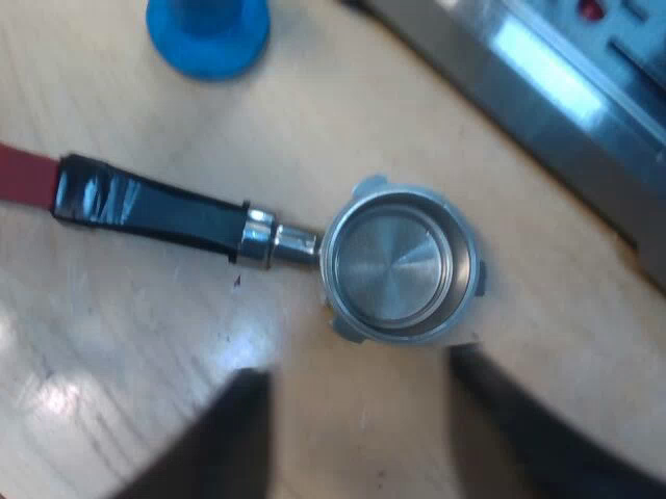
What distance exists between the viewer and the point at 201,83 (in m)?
0.273

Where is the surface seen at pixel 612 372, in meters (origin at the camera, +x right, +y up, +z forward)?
(0.117, -0.048, 0.277)

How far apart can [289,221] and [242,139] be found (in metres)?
0.041

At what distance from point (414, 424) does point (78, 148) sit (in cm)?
18.1

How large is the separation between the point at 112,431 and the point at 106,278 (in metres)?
0.062

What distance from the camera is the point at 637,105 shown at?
229 millimetres

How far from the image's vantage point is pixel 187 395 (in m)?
0.260

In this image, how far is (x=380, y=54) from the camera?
0.922 feet

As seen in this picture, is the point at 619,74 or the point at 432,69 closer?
the point at 619,74

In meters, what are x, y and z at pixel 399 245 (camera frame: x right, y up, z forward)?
(0.023, 0.006, 0.258)

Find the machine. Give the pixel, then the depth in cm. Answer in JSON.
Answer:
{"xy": [561, 95], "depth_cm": 23.0}

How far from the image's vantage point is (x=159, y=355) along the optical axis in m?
0.260

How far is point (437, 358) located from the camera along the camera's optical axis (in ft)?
0.889

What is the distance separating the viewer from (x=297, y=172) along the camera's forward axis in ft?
0.896

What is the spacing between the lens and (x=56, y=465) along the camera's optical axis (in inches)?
9.94

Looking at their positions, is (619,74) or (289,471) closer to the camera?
(619,74)

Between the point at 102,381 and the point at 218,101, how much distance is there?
0.125 metres

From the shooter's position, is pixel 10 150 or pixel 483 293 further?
pixel 483 293
